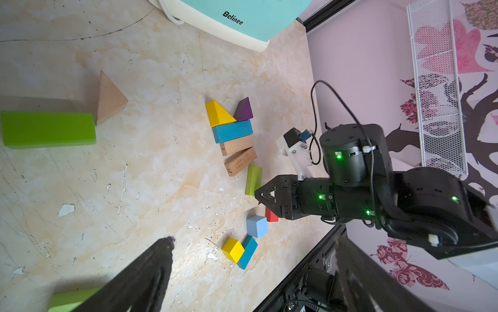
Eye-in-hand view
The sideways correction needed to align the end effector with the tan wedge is 164 millimeters to the left.
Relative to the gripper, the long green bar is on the left.
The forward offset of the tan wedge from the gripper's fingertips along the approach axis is 143 millimeters.
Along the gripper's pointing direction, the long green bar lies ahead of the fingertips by 94 millimeters.
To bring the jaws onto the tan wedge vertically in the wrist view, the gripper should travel 47 millimeters up.
